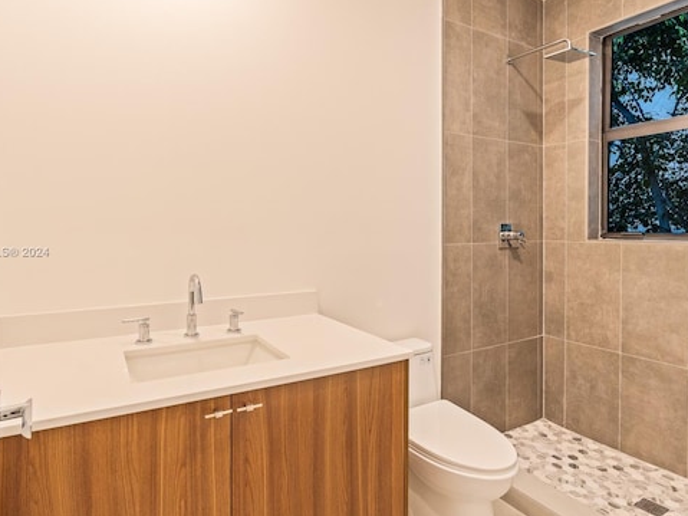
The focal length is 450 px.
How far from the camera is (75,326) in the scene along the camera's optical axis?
1.40 metres

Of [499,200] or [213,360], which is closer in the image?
[213,360]

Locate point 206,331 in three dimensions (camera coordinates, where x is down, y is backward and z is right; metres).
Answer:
(0.25, -1.56, -0.48)

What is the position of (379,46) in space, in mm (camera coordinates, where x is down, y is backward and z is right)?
(-931, -1990, 156)

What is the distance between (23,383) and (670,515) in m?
2.30

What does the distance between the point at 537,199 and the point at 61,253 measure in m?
2.32

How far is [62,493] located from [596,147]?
2.65 meters

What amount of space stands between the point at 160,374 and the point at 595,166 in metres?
2.31

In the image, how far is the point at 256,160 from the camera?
1707 mm

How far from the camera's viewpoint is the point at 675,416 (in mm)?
2111

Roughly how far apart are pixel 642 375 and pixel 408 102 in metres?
1.70

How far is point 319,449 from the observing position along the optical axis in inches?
47.5

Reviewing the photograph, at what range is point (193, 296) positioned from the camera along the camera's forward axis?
4.81 feet

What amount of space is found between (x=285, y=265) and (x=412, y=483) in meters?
0.97

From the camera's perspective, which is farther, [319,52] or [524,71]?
[524,71]

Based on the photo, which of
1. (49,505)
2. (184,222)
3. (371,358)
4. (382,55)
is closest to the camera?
(49,505)

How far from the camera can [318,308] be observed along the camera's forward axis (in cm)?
186

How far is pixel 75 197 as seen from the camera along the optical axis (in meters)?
1.40

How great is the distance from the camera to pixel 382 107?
2.01 meters

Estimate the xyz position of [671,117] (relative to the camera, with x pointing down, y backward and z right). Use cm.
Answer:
(-67, -222, 156)

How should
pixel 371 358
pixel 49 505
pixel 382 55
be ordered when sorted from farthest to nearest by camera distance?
pixel 382 55 → pixel 371 358 → pixel 49 505

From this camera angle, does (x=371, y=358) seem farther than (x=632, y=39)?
No

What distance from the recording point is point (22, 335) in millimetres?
1318
